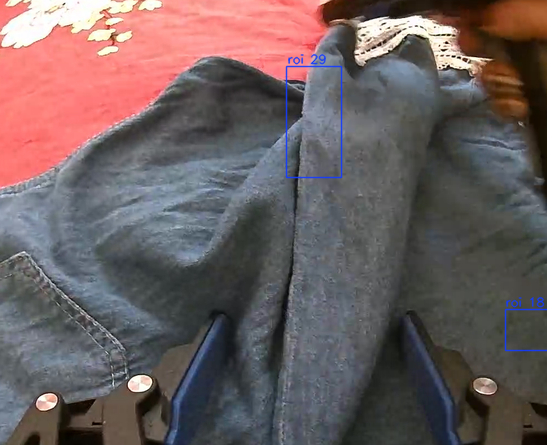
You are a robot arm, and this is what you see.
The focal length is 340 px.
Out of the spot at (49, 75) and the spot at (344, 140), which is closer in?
The spot at (344, 140).
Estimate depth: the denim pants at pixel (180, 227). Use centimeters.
About 12.5 centimeters.
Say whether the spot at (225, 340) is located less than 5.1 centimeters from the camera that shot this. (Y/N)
N.
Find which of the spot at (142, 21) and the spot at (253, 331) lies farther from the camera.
The spot at (142, 21).
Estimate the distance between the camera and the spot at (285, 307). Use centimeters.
About 11.0 centimeters.
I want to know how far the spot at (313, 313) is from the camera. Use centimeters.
About 10.5 centimeters.
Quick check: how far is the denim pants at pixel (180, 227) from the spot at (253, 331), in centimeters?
About 4.7 centimeters.
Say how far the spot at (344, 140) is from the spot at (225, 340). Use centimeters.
About 8.9 centimeters.
